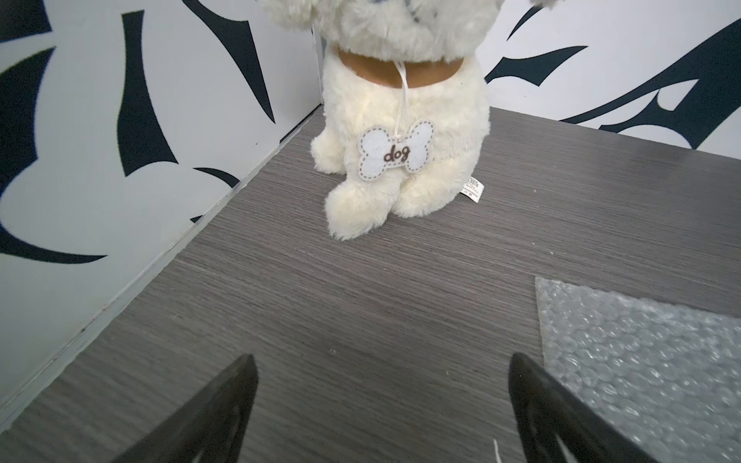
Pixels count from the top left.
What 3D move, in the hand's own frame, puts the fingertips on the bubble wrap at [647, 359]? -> 17.1 centimeters to the right; 5.6 centimeters down; 4.6 centimeters forward
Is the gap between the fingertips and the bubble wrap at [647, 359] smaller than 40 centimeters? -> Yes
